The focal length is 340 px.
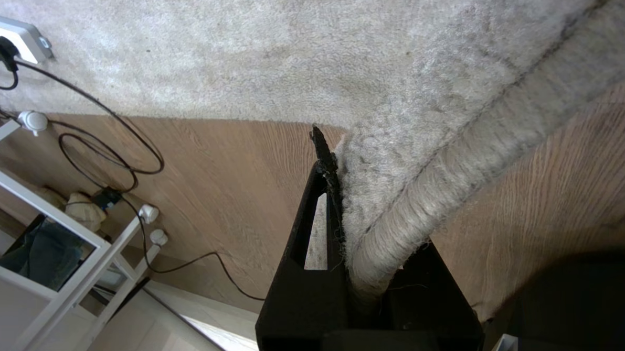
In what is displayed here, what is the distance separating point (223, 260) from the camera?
1.113 metres

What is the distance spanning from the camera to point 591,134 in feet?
1.232

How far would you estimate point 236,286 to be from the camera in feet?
4.166

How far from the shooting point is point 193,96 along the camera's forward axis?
561 mm

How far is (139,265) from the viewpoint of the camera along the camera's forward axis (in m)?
1.039

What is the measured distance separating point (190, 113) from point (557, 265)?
26.62 inches

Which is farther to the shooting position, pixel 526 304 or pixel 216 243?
pixel 216 243

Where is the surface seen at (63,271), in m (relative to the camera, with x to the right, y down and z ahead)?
(-0.829, 0.320, 1.144)

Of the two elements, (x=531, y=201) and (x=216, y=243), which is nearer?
(x=531, y=201)

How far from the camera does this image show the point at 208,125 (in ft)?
1.998

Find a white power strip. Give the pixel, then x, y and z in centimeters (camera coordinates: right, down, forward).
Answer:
[16, 37], at (-48.3, -22.6, 57.3)

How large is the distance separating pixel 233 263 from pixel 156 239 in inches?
10.20

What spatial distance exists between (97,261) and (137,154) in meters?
0.301

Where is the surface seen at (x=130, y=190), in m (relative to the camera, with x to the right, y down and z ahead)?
(-0.507, 0.044, 0.964)

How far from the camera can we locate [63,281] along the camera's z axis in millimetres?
1147

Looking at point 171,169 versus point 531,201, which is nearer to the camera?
point 531,201

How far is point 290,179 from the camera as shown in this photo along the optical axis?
2.133 ft

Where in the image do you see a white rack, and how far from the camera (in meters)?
(89, 277), 0.845 meters

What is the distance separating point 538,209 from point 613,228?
0.323ft
